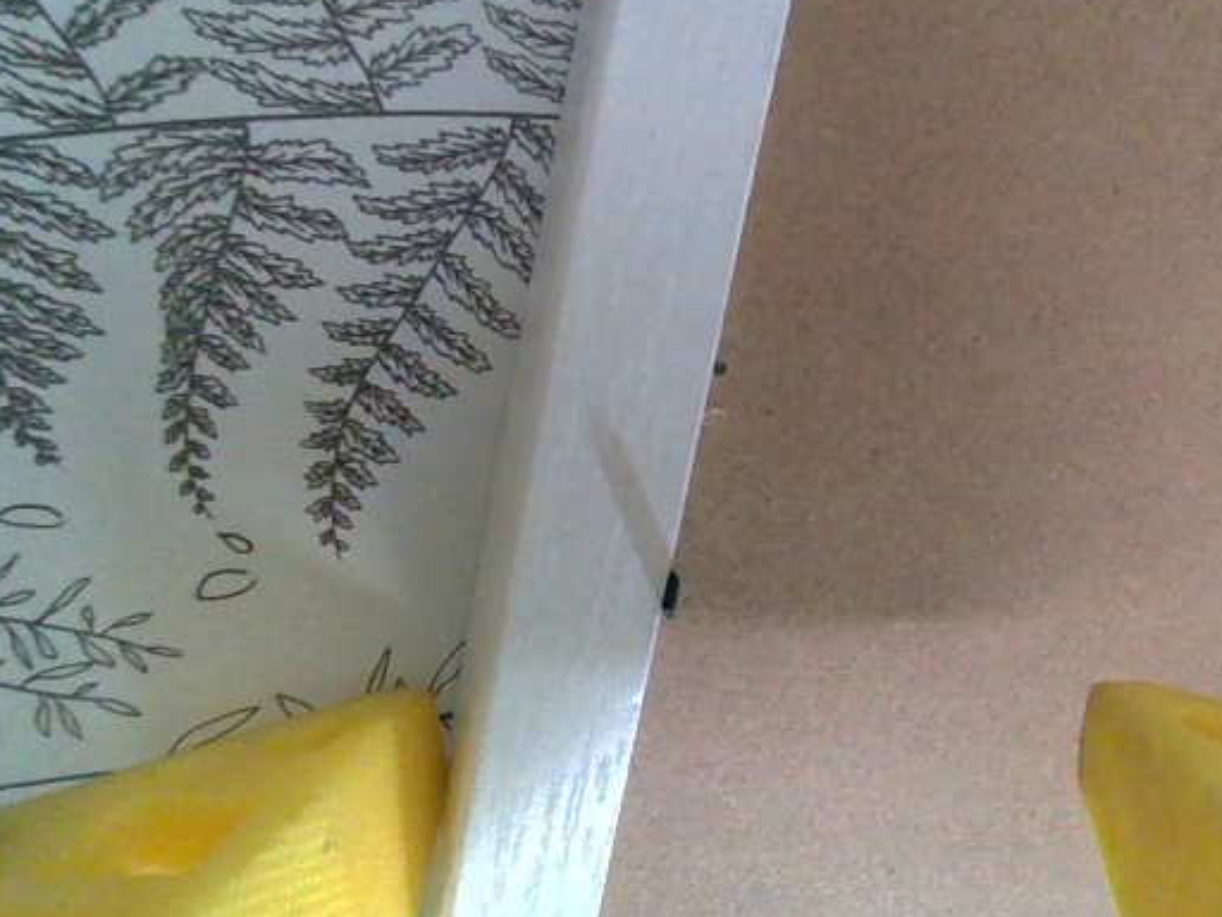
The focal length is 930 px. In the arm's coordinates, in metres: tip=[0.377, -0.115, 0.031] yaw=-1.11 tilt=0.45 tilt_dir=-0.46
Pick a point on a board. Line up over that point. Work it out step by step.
Board: pixel (1125, 292)
Where the gripper would land: (718, 661)
Gap right in the picture ≈ 0.053 m
Gap up in the picture ≈ 0.041 m
Picture right, in the arm's axes = (cos(yaw), sin(yaw)) = (cos(-1.11), sin(-1.11)) = (0.445, -0.896)
Picture up, in the arm's axes = (-sin(yaw), cos(yaw)) = (0.896, 0.445)
Move = gap right × picture right + gap up × picture up = 0.053 × (0.445, -0.896) + 0.041 × (0.896, 0.445) = (0.060, -0.029) m
Target = tip + move = (0.377, -0.115) + (0.060, -0.029) = (0.437, -0.144) m
Distance to move = √(0.060² + (-0.029)²) = 0.067 m
Lined up before the move (within 0.02 m)? 0.067 ≥ 0.02, so no
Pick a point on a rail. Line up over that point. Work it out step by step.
Rail: pixel (626, 411)
Where the gripper would land: (718, 661)
Gap right in the picture ≈ -0.010 m
Gap up in the picture ≈ 0.032 m
Picture right, in the arm's axes = (cos(yaw), sin(yaw)) = (cos(-1.11), sin(-1.11)) = (0.445, -0.896)
Picture up, in the arm's axes = (-sin(yaw), cos(yaw)) = (0.896, 0.445)
Move = gap right × picture right + gap up × picture up = -0.010 × (0.445, -0.896) + 0.032 × (0.896, 0.445) = (0.024, 0.023) m
Target = tip + move = (0.377, -0.115) + (0.024, 0.023) = (0.401, -0.092) m
Distance to move = √(0.024² + 0.023²) = 0.033 m
Lined up before the move (within 0.02 m)? 0.033 ≥ 0.02, so no
